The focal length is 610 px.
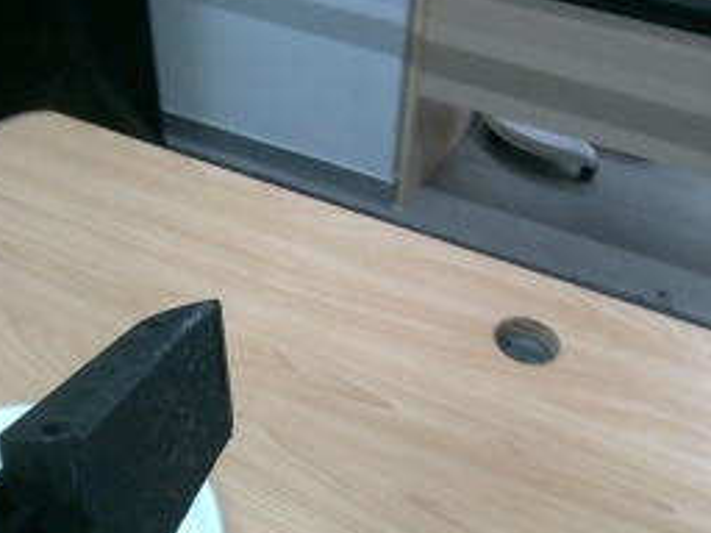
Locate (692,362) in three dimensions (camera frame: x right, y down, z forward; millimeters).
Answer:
(251, 71, 419)

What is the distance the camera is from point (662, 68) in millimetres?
1214

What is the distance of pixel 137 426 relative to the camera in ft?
0.237

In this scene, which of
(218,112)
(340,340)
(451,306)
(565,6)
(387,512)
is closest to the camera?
(387,512)

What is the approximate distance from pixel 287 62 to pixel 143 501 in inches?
66.00

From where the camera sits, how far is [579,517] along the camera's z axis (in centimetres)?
31.8

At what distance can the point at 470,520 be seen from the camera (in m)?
0.317

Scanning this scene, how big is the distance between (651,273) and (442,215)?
599 millimetres

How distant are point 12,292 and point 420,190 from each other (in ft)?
4.829

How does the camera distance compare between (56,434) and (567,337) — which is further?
(567,337)

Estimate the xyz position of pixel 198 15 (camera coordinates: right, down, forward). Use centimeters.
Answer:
(-41.2, -67.2, 170.5)

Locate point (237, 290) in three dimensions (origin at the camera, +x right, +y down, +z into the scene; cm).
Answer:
(-8.5, 1.8, 46.3)

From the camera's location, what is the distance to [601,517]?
31.8 cm

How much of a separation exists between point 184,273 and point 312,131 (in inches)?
51.58

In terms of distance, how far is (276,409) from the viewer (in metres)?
0.375

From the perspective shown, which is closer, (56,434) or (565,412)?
(56,434)

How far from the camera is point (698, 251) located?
1653 mm

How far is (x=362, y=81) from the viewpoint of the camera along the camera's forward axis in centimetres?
157.1

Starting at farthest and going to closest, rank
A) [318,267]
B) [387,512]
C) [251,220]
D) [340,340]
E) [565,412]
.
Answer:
[251,220] > [318,267] > [340,340] > [565,412] > [387,512]

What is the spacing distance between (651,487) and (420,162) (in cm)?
150.4

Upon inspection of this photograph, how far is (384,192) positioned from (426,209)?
129 millimetres

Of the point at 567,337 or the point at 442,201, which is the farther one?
the point at 442,201

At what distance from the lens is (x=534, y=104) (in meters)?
1.392
